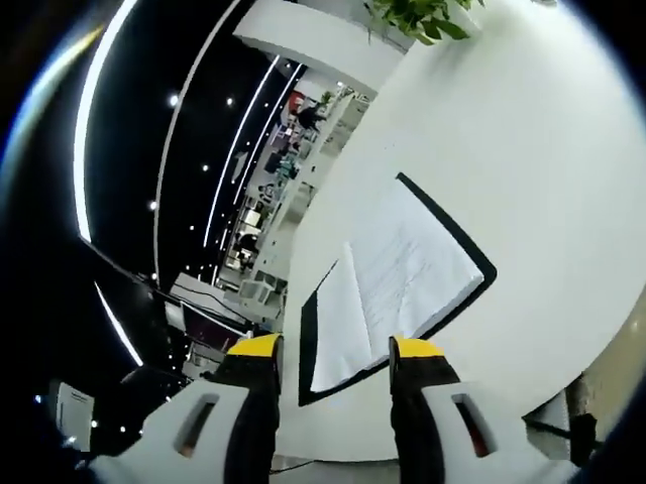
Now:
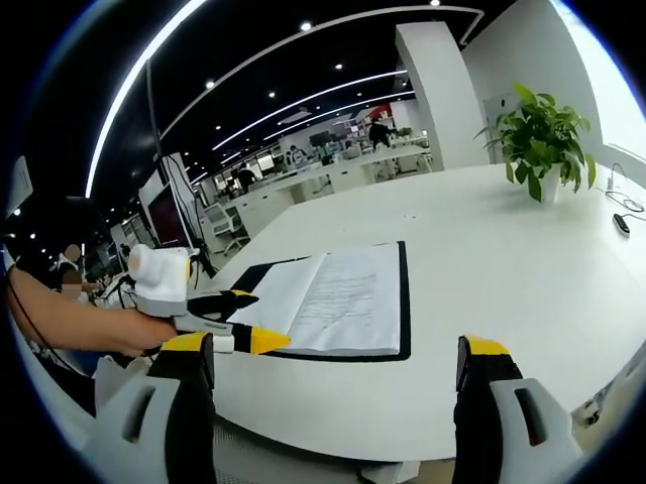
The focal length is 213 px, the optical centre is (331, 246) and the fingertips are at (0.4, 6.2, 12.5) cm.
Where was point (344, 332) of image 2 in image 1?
[418, 300]
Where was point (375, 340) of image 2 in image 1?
[451, 283]
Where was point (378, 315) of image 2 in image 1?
[434, 256]
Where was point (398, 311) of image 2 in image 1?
[448, 235]
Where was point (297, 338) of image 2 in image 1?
[381, 341]
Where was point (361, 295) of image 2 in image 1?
[406, 252]
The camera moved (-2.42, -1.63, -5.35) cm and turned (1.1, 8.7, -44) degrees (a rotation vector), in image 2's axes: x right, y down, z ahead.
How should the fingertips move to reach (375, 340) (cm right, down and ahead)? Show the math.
Match in image 1: (451, 283)
Lens distortion: too large to triangulate
Estimated depth ≈ 26.9 cm
Right of the camera ≈ 6.0 cm
Down from the camera ≈ 13.0 cm
From the fingertips = (right, down, depth) − fingertips = (6.0, 13.0, 26.9) − (0.4, 6.2, 12.5) = (5.6, 6.8, 14.4) cm
Between the fingers? no
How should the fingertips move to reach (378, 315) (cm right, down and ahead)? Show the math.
Match in image 1: (434, 256)
Lens distortion: too large to triangulate
Estimated depth ≈ 31.0 cm
Right of the camera ≈ 7.1 cm
Down from the camera ≈ 10.6 cm
From the fingertips = (right, down, depth) − fingertips = (7.1, 10.6, 31.0) − (0.4, 6.2, 12.5) = (6.7, 4.4, 18.5) cm
Between the fingers? no
